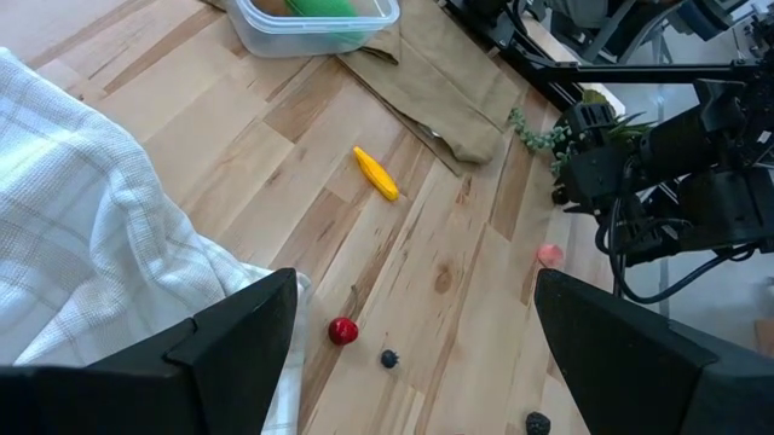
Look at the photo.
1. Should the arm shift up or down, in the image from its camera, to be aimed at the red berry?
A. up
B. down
B
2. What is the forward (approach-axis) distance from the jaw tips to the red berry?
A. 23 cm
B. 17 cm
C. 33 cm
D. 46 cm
B
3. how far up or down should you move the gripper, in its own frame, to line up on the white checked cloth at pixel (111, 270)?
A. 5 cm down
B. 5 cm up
A
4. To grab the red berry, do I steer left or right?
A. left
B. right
A
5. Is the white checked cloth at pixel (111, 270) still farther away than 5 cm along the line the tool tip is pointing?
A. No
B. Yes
B
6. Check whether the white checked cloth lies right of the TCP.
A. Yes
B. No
B
